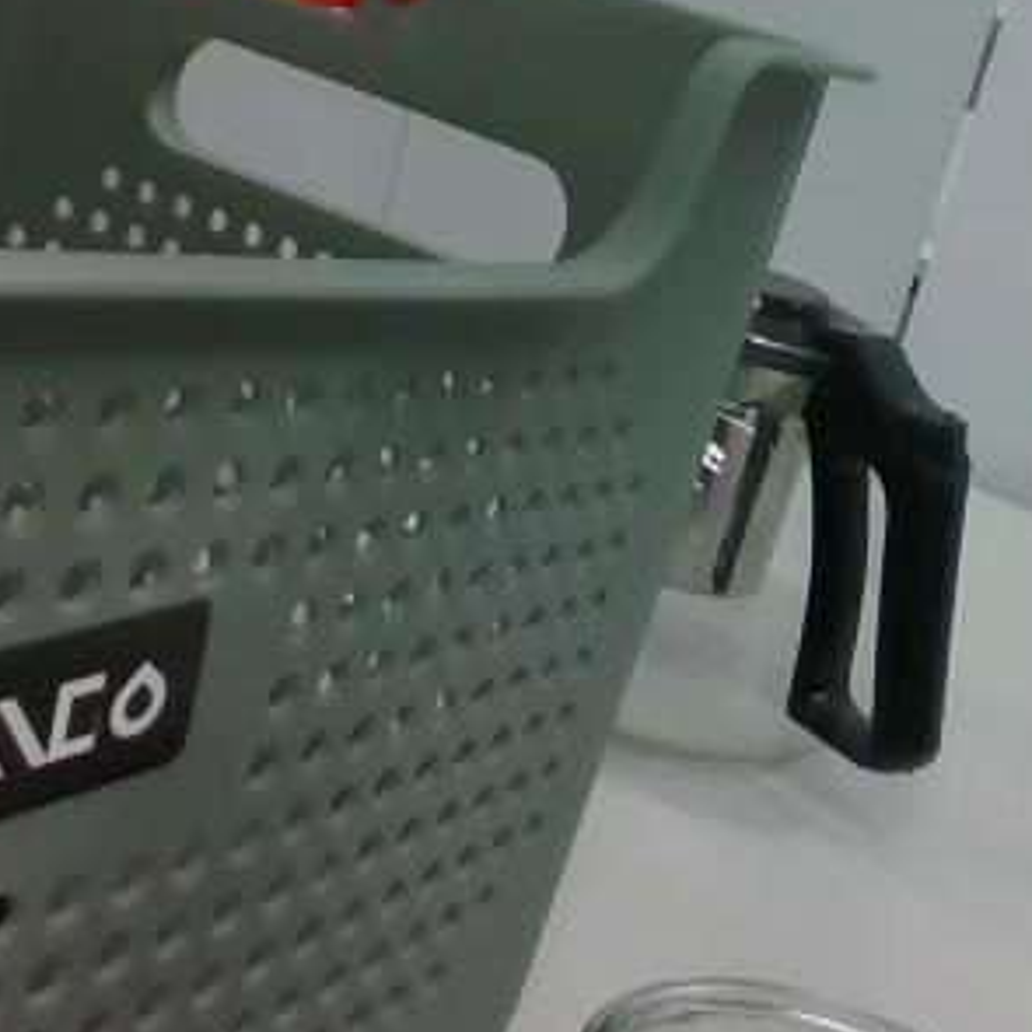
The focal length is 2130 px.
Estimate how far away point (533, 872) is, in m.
0.365
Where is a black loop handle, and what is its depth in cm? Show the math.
Pixel: (872, 418)
Opposite edges: (867, 767), (893, 341)
Span in pixels = sqrt((893 - 867)^2 + (767 - 341)^2) = 427 px
Real span: about 10.8 cm
Distance from the camera = focal length * real span / span in pixels = 2130 * 10.8 / 427 = 53.9 cm
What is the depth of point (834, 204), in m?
0.895
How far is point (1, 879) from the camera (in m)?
0.245
